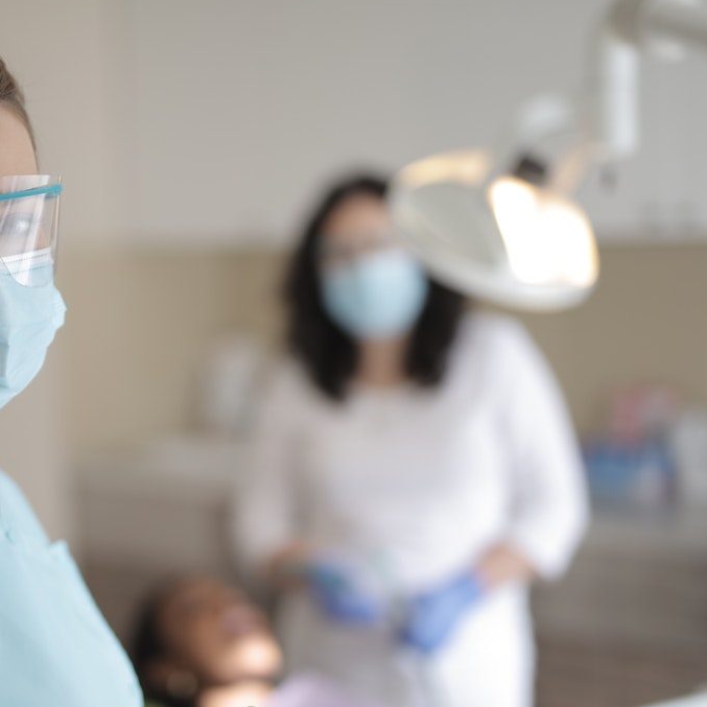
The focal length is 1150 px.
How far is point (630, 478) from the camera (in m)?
3.127
